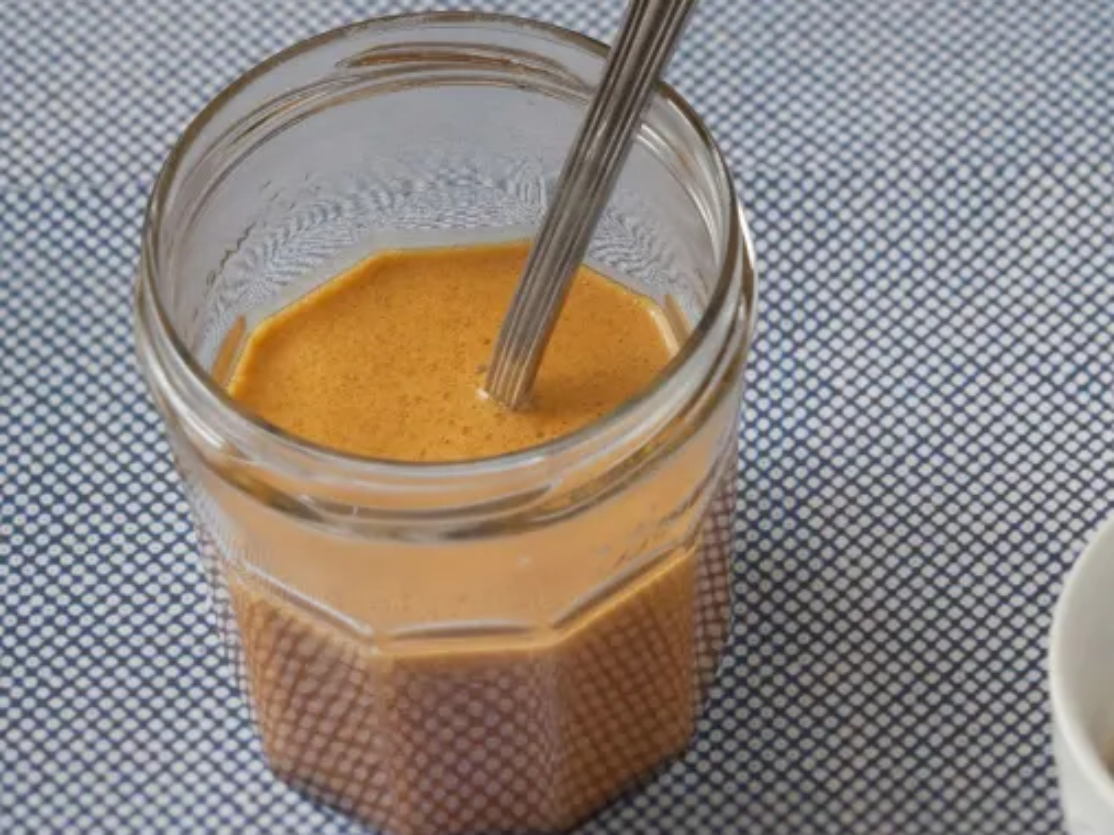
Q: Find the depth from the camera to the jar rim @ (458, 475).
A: The depth of the jar rim @ (458, 475) is 0.526 meters.
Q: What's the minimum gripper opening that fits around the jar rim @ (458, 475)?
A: From the image, the width of the jar rim @ (458, 475) is estimated at 0.076 meters.
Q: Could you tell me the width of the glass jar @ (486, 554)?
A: A gripper closing on the glass jar @ (486, 554) needs an opening of about 0.074 meters.
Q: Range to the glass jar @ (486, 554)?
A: The estimated depth of the glass jar @ (486, 554) from the camera is 0.540 meters.
